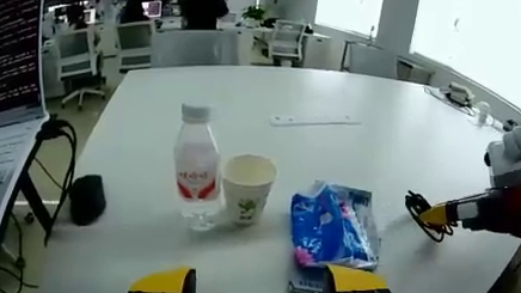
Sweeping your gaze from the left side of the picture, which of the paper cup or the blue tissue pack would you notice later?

the blue tissue pack

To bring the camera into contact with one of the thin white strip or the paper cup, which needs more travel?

the thin white strip

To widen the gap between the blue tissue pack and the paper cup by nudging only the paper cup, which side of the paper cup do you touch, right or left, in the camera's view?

right

